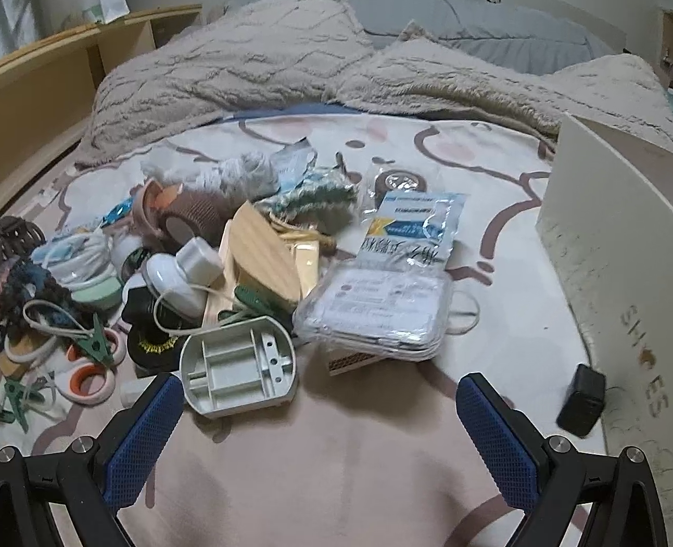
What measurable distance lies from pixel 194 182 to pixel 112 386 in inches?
6.31

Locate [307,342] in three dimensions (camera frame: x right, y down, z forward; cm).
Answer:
(-1.7, 4.1, 18.8)

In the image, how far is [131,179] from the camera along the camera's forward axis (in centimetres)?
35.7

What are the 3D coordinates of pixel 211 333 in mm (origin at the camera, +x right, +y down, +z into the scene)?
(-69, 33, 167)

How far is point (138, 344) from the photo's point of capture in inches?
6.58

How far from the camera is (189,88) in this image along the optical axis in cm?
45.8

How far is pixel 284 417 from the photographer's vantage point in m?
0.154

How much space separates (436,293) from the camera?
162 mm

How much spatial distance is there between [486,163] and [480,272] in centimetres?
19.3

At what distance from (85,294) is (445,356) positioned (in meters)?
0.258

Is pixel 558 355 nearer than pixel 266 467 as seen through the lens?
No

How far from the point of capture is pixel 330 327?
0.148 meters

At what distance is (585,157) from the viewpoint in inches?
6.52

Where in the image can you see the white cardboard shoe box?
(632, 258)

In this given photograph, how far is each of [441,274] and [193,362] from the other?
151 mm

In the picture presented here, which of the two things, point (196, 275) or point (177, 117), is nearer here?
point (196, 275)

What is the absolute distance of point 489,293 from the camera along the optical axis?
8.10 inches

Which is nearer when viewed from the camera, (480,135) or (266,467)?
(266,467)
